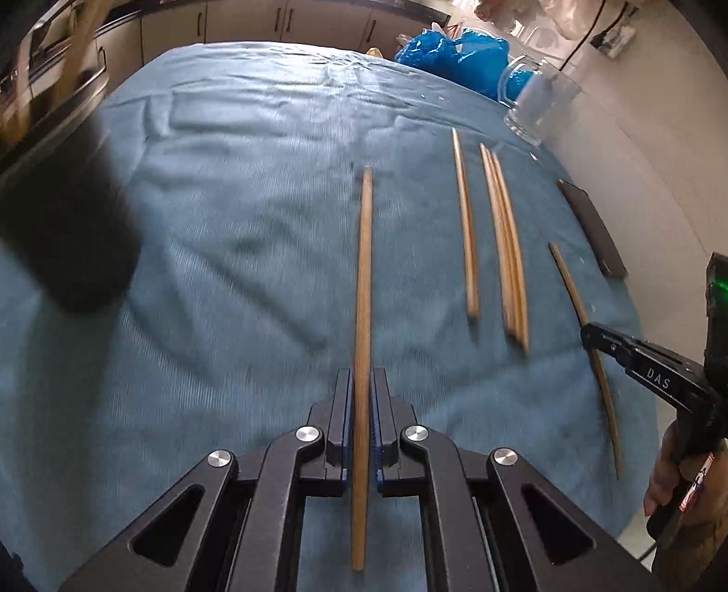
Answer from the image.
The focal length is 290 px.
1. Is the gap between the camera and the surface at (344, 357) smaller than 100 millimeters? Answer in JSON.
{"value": false}
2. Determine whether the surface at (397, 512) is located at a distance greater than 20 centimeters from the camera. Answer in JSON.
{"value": false}
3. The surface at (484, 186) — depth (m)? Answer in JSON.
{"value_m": 0.247}
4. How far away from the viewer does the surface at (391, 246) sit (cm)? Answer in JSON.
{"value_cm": 17.5}
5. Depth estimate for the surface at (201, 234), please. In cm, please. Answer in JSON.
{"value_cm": 14.0}
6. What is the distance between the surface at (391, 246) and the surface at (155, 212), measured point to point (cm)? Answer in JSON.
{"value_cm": 15.2}
